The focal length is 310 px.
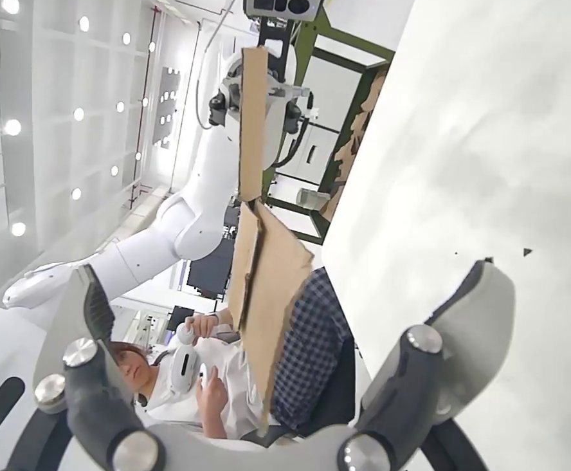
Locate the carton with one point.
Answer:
(263, 286)

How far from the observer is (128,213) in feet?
22.15

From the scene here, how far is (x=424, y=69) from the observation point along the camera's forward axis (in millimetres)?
496

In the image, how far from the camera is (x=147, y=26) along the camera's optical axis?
6491 millimetres

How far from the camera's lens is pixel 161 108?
691.1cm

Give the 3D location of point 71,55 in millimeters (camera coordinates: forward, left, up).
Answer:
(4685, 3528, 2971)

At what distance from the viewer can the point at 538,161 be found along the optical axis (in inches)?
10.91

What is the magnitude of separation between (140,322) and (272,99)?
5.86 metres

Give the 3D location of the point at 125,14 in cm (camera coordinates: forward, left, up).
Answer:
(573.4, 316.9, 438.0)

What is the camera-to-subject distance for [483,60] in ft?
1.22

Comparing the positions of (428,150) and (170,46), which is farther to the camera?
(170,46)

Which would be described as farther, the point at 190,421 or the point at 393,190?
the point at 190,421

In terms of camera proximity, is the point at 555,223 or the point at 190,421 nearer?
the point at 555,223

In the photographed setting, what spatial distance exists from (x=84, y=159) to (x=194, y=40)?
3697mm

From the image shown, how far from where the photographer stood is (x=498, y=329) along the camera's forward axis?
0.08 metres

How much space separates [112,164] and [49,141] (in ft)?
5.38

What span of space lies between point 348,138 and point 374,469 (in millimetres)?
1228

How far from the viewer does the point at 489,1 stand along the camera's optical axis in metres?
0.38
